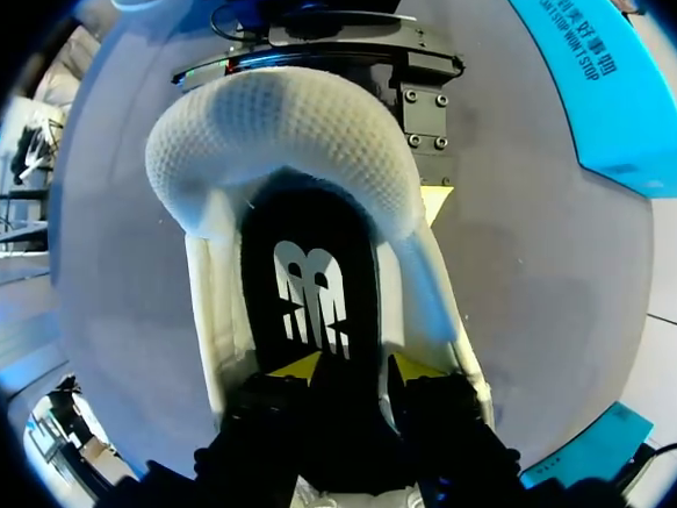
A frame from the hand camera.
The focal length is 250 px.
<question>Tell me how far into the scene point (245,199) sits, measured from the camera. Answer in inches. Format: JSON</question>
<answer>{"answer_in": 3.3}</answer>
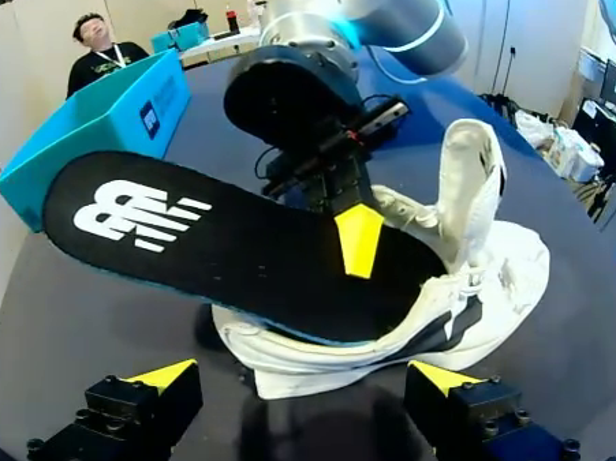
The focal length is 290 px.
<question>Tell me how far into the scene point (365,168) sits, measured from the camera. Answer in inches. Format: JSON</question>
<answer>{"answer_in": 7.3}</answer>
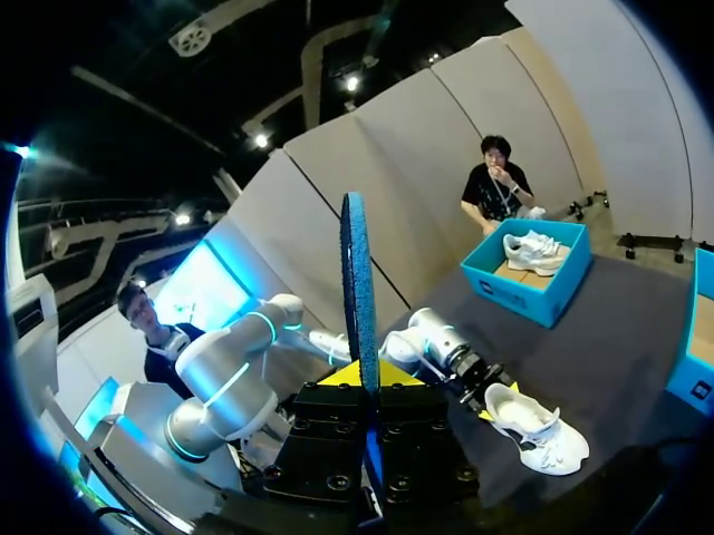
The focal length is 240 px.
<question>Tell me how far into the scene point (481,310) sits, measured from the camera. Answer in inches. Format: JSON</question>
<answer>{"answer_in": 29.5}</answer>
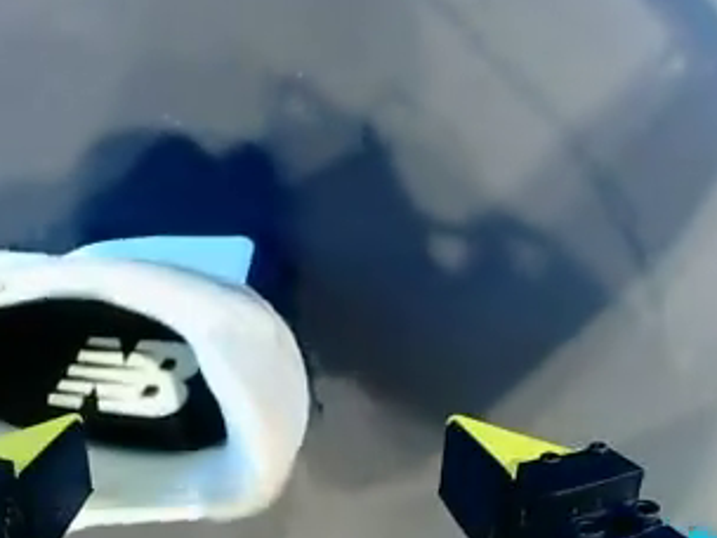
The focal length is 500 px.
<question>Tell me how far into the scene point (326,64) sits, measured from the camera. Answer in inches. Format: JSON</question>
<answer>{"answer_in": 8.6}</answer>
